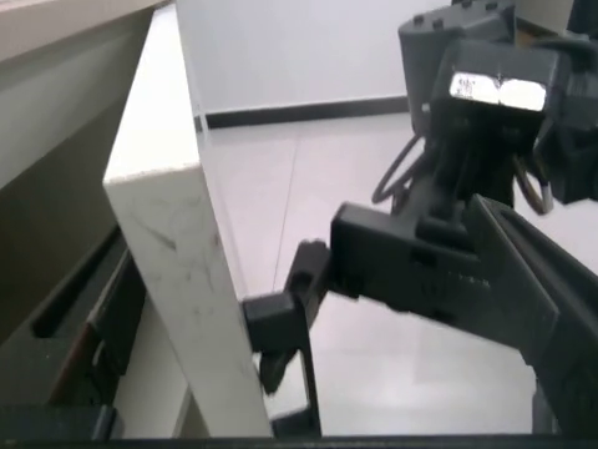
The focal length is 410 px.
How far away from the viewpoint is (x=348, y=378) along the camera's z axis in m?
0.746

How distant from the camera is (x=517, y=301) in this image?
9.6cm

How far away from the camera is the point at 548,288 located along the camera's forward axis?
8.5cm

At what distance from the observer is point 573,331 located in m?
0.077

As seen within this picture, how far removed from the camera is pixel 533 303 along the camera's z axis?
8.7cm

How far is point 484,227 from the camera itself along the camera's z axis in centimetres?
11.1

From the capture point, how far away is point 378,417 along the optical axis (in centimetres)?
70.2
